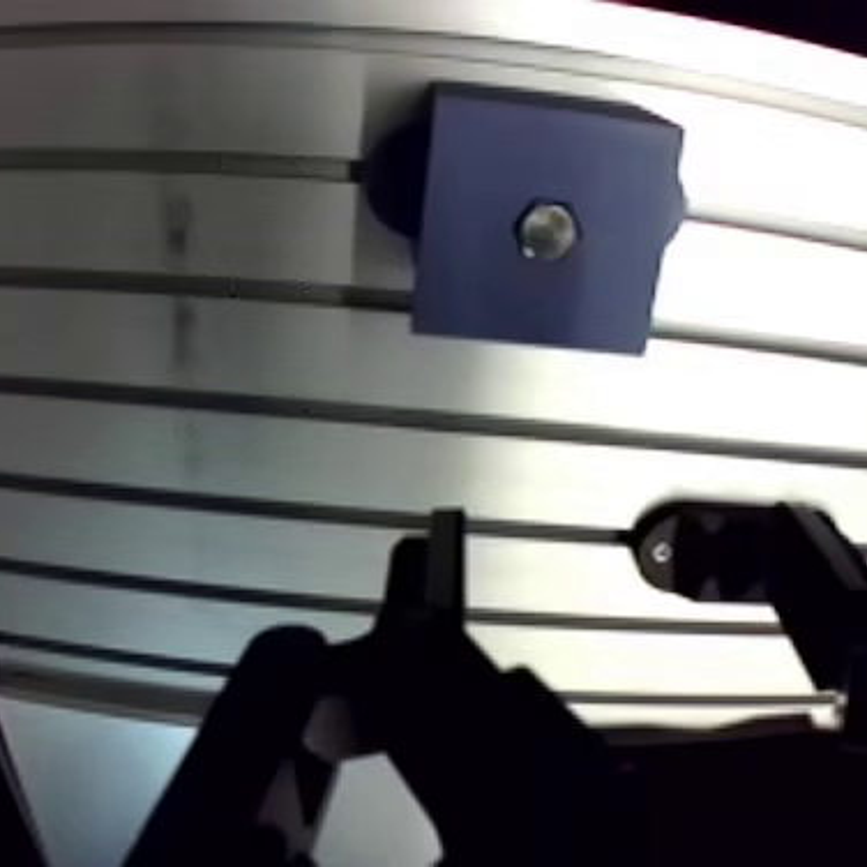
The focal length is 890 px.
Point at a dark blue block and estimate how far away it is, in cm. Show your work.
Location: (526, 148)
Edges: (423, 207), (673, 231)
Size in the image = sqrt((673 - 423)^2 + (231 - 207)^2) = 251 px
True size ≈ 7.6 cm
Distance from the camera = focal length * true size / size in the image = 890 * 7.6 / 251 = 26.9 cm
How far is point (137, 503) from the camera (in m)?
0.38
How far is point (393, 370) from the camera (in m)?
0.35
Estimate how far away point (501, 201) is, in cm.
25.4
